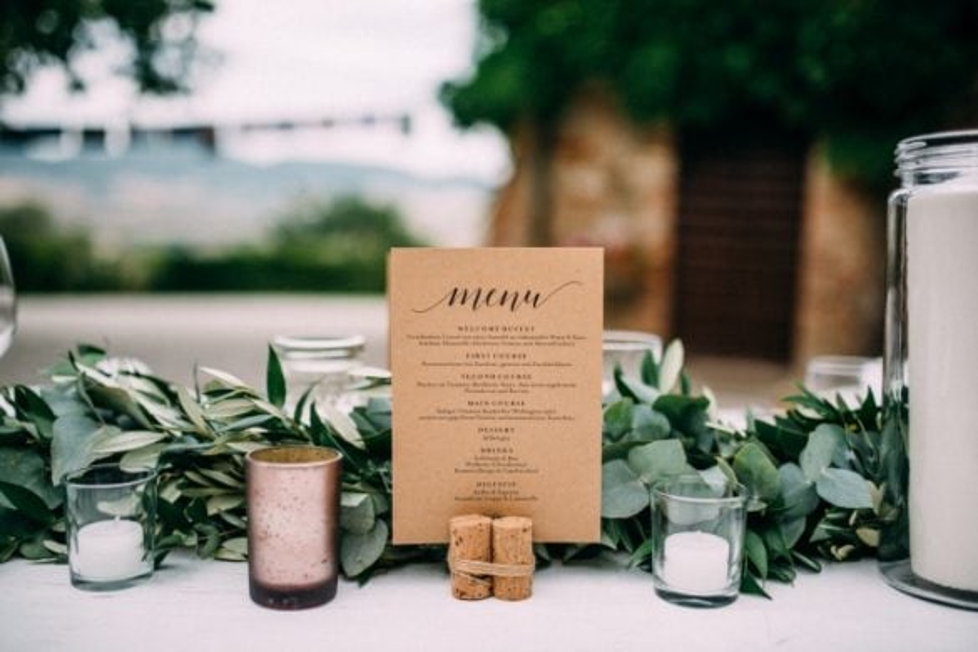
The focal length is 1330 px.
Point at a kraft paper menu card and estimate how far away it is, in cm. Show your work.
Location: (495, 388)
Endpoints: (495, 251), (499, 512)
Span in the image = sqrt((499 - 495)**2 + (512 - 251)**2) = 261 px
Actual span ~ 14.9 cm
Depth = focal length * actual span / span in the image = 1330 * 14.9 / 261 = 75.9 cm
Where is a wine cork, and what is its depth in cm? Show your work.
Location: (470, 550)
Endpoints: (470, 514), (470, 599)
Span in the image = 599 - 514 = 85 px
Actual span ~ 4.7 cm
Depth = focal length * actual span / span in the image = 1330 * 4.7 / 85 = 73.5 cm
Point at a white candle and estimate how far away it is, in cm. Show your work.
Location: (109, 550)
Endpoints: (71, 557), (142, 545)
Span in the image = sqrt((142 - 71)**2 + (557 - 545)**2) = 72 px
Actual span ~ 4.1 cm
Depth = focal length * actual span / span in the image = 1330 * 4.1 / 72 = 75.7 cm
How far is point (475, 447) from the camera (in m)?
0.76
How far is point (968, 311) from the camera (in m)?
0.72
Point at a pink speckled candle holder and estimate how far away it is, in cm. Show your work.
Location: (293, 525)
Endpoints: (290, 607), (295, 447)
Span in the image = sqrt((295 - 290)**2 + (607 - 447)**2) = 160 px
Actual span ~ 8.7 cm
Depth = focal length * actual span / span in the image = 1330 * 8.7 / 160 = 72.3 cm
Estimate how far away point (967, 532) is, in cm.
72.9
